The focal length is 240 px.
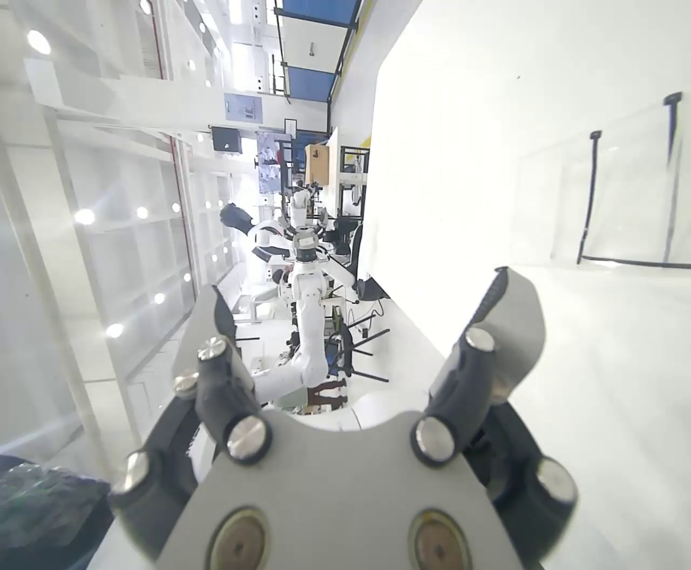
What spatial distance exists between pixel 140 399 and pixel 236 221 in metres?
3.924

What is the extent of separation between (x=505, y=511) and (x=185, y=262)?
603.4 centimetres

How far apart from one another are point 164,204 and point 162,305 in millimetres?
1868

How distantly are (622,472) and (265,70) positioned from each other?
6.327 meters

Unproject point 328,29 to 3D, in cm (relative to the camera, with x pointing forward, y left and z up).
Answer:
(327.5, 45.8, 323.7)

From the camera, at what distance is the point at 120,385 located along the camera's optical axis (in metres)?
3.333

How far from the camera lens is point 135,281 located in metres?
3.869

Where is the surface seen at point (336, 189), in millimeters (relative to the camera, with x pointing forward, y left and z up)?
(2050, 219, 658)

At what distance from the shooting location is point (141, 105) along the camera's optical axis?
3582mm

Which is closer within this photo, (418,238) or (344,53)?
(418,238)

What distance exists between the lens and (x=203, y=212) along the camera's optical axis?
512.5 cm

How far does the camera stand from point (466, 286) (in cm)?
34.6

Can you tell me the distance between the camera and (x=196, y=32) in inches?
164.08

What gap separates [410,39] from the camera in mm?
491

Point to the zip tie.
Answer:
[591, 184]

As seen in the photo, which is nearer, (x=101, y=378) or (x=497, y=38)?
(x=497, y=38)

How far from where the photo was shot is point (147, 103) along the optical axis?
142.09 inches

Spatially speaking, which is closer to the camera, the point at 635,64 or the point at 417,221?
the point at 635,64
